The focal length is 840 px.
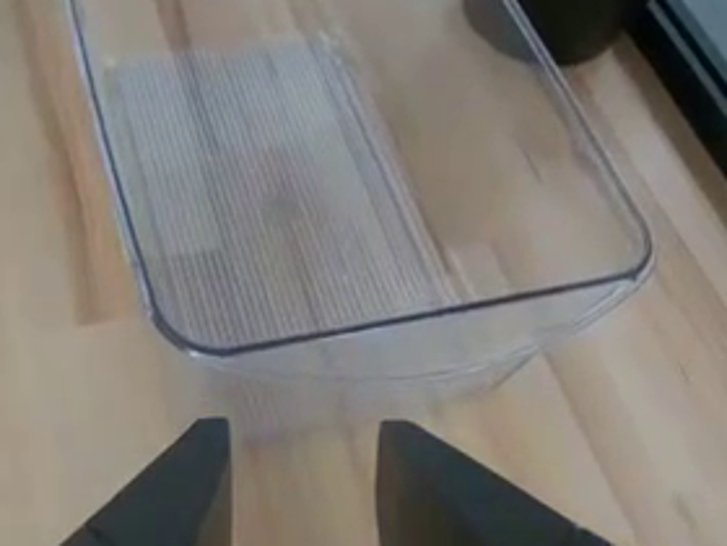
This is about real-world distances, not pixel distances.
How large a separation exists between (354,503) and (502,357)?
91 mm

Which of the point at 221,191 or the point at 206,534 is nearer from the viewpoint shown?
the point at 206,534

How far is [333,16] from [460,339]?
200mm

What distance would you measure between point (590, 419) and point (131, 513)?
30.5 cm

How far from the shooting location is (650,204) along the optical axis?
16.77 inches

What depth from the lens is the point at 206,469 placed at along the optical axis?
8.4 centimetres

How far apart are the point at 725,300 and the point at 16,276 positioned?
1.017 ft

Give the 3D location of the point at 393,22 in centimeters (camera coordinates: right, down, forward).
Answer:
(1.4, -13.4, 46.5)

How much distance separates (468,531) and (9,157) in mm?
342

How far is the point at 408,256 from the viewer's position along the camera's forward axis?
380 millimetres

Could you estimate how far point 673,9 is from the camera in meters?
0.48

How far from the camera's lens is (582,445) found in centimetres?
34.7

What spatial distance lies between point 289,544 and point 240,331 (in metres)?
0.09

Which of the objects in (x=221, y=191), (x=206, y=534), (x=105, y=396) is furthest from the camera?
(x=221, y=191)

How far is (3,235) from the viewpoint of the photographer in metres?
0.34

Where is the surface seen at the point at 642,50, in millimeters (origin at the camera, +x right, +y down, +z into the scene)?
(147, -118, 483)

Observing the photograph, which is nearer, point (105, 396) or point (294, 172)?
point (105, 396)

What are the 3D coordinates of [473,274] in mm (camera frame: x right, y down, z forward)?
(47, 1, 383)

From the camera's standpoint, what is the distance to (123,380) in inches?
12.49

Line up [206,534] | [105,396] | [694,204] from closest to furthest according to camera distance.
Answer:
[206,534] → [105,396] → [694,204]

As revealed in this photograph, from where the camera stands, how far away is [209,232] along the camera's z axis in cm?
36.4

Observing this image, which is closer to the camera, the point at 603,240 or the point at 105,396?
the point at 105,396

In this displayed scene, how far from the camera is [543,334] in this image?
37.0cm
